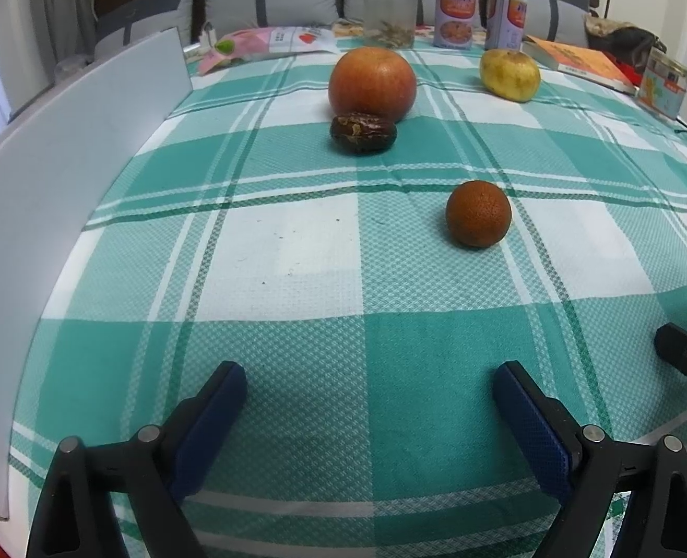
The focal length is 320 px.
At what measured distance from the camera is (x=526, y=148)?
0.202 m

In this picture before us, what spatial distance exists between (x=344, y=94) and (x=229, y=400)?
207 millimetres

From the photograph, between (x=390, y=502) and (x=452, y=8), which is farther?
(x=452, y=8)

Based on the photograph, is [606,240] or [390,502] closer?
[390,502]

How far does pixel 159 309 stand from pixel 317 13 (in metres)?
1.288

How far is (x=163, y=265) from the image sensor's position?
15.6 cm

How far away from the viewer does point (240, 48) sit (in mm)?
376

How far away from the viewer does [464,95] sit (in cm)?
26.6

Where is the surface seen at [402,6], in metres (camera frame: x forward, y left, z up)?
(0.346, -0.079, 0.406)

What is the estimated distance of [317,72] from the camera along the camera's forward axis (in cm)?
32.4

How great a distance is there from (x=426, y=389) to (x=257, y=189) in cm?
14.9

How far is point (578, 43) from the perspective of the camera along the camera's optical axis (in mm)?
829

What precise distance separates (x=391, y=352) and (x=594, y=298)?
10.5 cm

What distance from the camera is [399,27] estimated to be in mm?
378

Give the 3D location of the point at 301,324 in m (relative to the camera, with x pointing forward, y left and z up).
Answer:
(0.129, 0.017, -0.018)

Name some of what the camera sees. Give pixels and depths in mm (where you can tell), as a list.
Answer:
- clear box (664, 83)
- white board (59, 182)
- green checked cloth (320, 256): 150 mm
- clear jar (390, 13)
- small orange (477, 214): 130 mm
- dark date (363, 133): 185 mm

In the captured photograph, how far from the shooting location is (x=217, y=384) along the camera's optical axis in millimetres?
95

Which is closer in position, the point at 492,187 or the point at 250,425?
the point at 250,425
